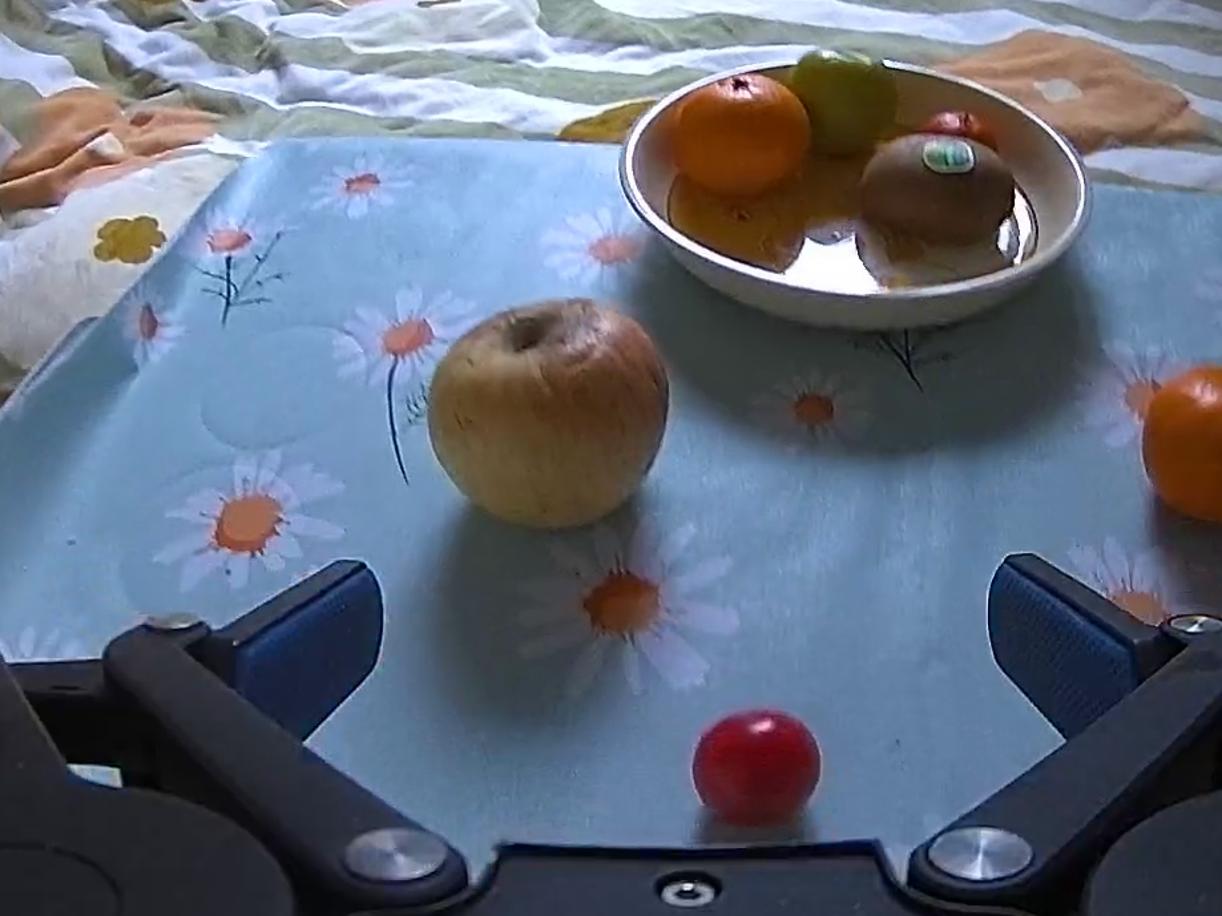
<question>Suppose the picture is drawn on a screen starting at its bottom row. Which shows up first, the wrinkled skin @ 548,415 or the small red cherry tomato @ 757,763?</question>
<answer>the small red cherry tomato</answer>
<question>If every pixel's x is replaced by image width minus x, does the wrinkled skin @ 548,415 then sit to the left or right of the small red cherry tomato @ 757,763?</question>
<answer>right</answer>
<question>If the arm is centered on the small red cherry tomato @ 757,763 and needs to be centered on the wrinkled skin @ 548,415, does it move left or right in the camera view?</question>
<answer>left</answer>
